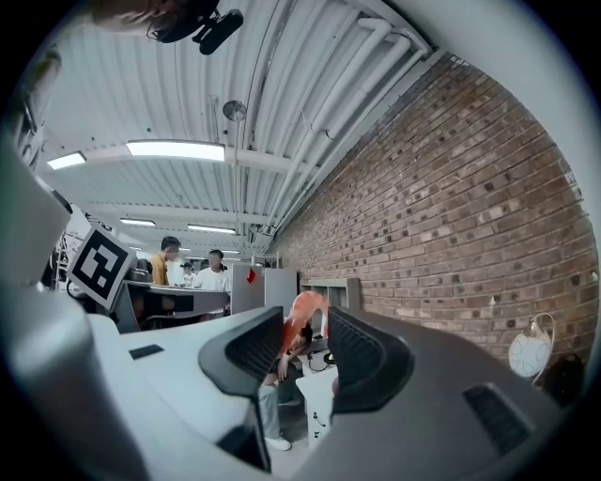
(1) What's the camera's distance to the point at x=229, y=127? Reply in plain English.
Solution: The depth of the point at x=229, y=127 is 119.4 cm.
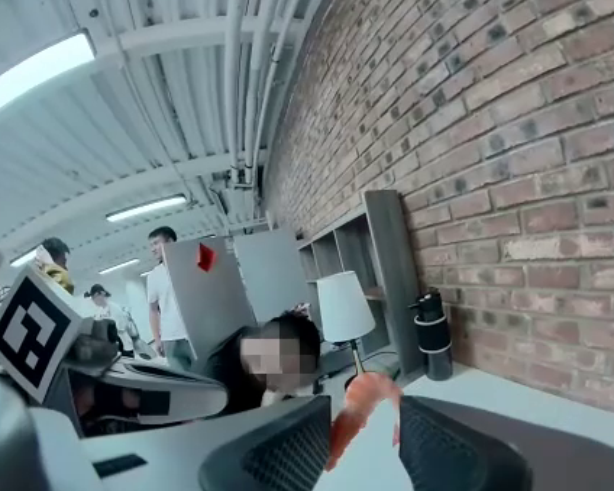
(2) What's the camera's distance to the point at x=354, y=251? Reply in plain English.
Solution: The depth of the point at x=354, y=251 is 85.6 cm.
